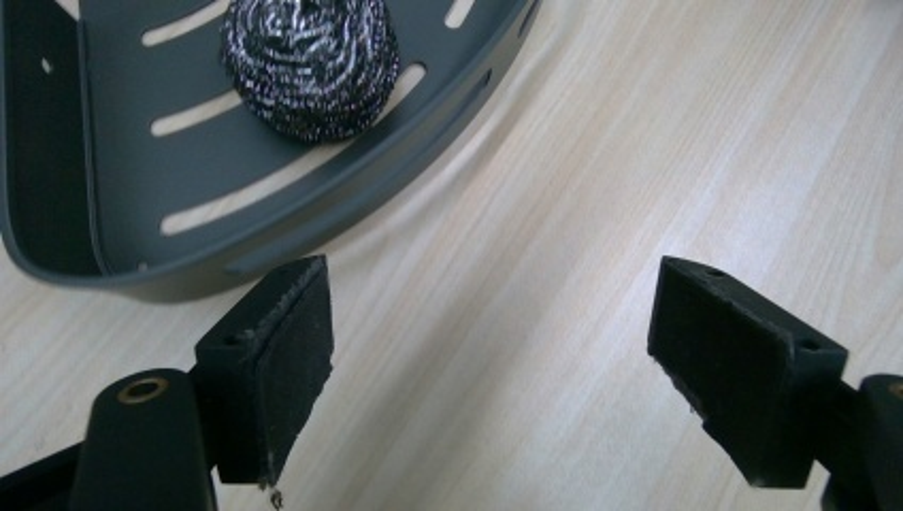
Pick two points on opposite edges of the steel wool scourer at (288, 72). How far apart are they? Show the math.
Physical size ≈ 5.6 cm
Edges: (228, 72), (397, 72)
Size in the image = 397 - 228 = 169 px
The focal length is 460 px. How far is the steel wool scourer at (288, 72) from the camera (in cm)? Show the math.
Distance from the camera = focal length * physical size / size in the image = 460 * 5.6 / 169 = 15.2 cm
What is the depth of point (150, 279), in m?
0.128
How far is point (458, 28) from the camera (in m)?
0.193
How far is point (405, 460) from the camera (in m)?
0.157
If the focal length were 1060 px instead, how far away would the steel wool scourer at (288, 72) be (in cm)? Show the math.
Distance from the camera = focal length * physical size / size in the image = 1060 * 5.6 / 169 = 35.1 cm
